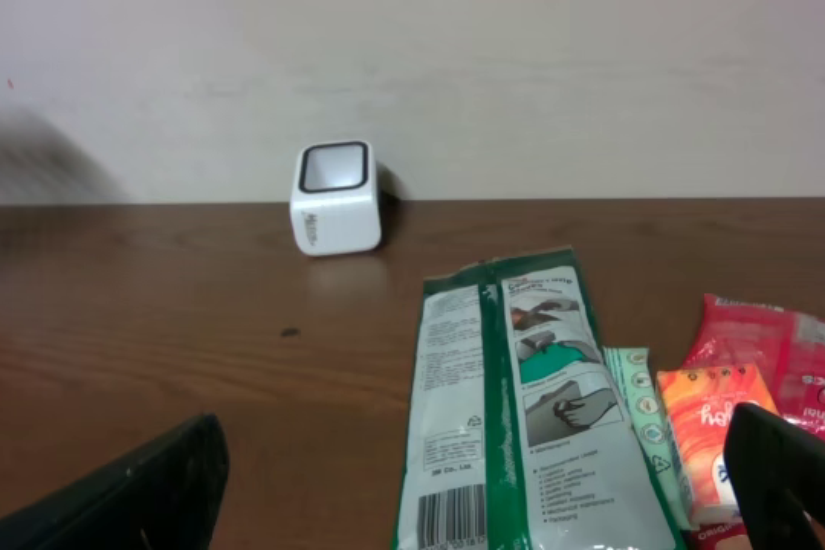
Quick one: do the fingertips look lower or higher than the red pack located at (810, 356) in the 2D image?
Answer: lower
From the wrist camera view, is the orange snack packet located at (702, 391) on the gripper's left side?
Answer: no
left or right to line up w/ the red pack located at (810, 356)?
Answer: right
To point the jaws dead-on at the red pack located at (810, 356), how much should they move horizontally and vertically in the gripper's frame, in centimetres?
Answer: right: 20.2 centimetres and down: 9.5 centimetres
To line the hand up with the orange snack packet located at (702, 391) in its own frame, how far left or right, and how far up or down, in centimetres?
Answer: right: 12.1 centimetres and down: 9.1 centimetres
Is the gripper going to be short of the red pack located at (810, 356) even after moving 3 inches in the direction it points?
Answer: yes
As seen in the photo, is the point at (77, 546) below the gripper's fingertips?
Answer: yes
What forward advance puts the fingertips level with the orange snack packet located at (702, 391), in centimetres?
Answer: roughly 13.7 centimetres
